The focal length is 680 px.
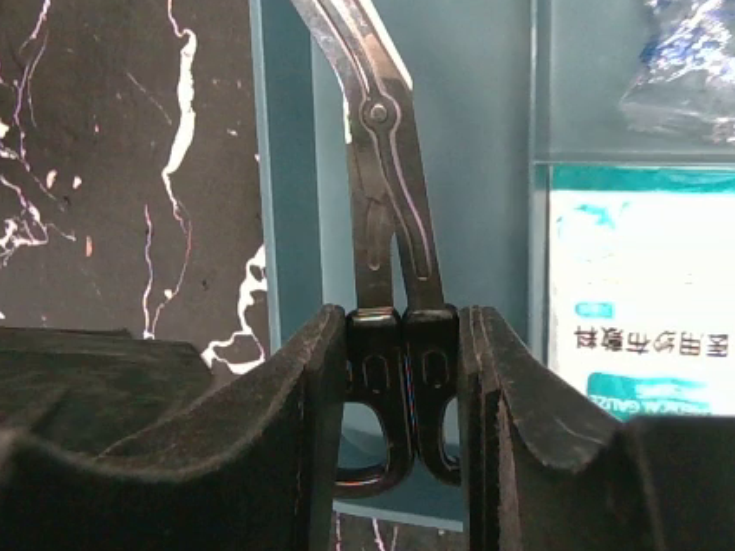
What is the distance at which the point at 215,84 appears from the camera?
0.228 metres

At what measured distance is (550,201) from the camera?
7.65 inches

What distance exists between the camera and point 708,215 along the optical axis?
17.7 centimetres

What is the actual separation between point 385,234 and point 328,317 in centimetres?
2.1

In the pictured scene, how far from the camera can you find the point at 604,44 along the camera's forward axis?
179 millimetres

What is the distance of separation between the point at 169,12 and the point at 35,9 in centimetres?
5.6

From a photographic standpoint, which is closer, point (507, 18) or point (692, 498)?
point (692, 498)

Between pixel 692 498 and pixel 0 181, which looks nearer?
pixel 692 498

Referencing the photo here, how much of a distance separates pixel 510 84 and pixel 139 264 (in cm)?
14.9

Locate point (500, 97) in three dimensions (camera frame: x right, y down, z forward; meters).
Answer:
(0.038, -0.052, 0.193)

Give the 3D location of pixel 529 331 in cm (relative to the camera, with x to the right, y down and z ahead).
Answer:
(4.9, 1.7, 20.5)

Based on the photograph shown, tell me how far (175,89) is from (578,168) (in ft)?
0.446

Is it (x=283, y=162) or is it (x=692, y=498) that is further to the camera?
(x=283, y=162)

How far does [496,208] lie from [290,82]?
0.235ft

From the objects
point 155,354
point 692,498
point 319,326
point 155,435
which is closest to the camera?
point 692,498

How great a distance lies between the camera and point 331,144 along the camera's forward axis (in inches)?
8.56

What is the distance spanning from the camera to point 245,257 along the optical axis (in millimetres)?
239

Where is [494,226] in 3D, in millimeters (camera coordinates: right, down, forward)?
(38, -15, 203)

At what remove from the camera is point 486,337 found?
0.389ft

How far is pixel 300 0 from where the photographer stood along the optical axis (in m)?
0.124

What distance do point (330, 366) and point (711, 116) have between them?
129 millimetres

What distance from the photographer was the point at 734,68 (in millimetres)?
165

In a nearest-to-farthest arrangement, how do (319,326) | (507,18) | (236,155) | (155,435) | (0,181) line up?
1. (155,435)
2. (319,326)
3. (507,18)
4. (236,155)
5. (0,181)
